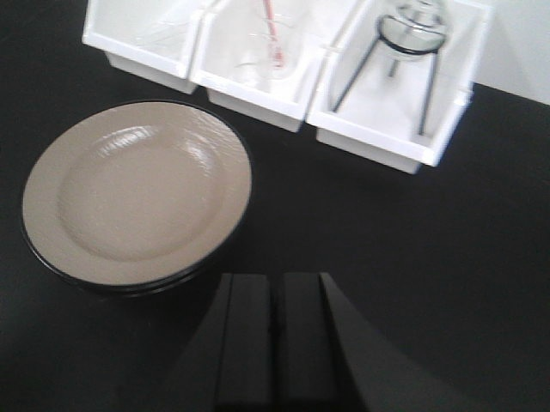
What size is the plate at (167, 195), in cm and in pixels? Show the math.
Real size ≈ 21.5 cm
Edges: (23, 195), (249, 195)
Size in the image = 249 - 23 = 226 px
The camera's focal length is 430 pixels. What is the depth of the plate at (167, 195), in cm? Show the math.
Distance from the camera = focal length * real size / size in the image = 430 * 21.5 / 226 = 40.9 cm
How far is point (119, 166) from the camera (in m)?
0.46
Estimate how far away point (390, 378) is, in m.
0.07
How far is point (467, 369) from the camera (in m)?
0.41
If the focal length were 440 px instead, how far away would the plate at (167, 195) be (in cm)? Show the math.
Distance from the camera = focal length * real size / size in the image = 440 * 21.5 / 226 = 41.9 cm
